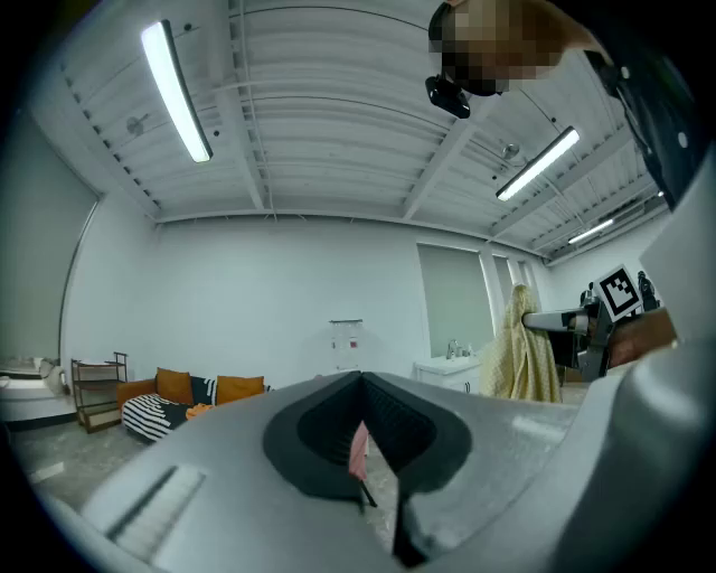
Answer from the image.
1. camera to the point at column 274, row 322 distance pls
approx. 165.4 centimetres
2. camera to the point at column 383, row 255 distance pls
approx. 210.0 centimetres
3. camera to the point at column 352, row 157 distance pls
approx. 140.7 centimetres
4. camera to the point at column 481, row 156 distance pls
approx. 125.5 centimetres
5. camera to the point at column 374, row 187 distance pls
approx. 180.1 centimetres
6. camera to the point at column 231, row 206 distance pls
approx. 167.0 centimetres
